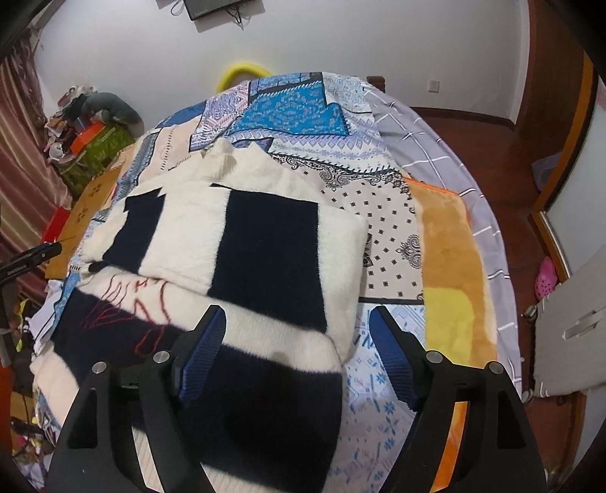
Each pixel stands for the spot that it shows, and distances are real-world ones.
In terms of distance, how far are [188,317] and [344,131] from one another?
0.428m

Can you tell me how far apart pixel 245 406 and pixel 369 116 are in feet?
1.843

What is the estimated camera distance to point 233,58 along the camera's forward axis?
103.0 cm

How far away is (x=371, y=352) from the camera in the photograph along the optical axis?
222mm

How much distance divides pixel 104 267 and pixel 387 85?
5.569 feet

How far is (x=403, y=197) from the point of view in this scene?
312mm

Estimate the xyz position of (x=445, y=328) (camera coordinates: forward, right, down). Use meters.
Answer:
(0.222, 0.174, 0.089)

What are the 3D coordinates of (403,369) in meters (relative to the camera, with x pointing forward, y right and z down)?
(0.071, 0.039, 0.043)

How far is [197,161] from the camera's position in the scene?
0.331m

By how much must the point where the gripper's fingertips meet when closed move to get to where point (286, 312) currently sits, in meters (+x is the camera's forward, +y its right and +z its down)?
(0.062, -0.009, 0.014)

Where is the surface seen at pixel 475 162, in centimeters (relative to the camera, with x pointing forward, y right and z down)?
(101.2, 106.5, -53.0)

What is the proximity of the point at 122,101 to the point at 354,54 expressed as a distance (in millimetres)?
1593

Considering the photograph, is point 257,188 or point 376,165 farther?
point 376,165

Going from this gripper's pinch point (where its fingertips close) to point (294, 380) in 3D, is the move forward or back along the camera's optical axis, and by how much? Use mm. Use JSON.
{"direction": "forward", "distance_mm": 31}

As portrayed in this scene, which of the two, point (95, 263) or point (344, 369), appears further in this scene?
point (95, 263)

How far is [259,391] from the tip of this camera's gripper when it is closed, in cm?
7.2

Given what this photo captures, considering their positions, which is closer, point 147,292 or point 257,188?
point 147,292

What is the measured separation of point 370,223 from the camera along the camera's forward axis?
304mm

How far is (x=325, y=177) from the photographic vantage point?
335 mm

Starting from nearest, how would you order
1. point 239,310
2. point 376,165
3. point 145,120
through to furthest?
point 239,310, point 376,165, point 145,120

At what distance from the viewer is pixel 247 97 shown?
58.5 cm

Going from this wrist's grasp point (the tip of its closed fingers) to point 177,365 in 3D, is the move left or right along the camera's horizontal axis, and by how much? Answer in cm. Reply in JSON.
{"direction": "left", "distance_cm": 4.2}

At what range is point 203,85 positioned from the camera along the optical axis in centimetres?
116.4

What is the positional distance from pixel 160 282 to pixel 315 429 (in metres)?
0.192

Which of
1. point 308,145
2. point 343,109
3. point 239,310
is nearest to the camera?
point 239,310

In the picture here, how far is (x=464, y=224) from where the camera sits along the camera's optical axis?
0.292 meters

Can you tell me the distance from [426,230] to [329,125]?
0.303 m
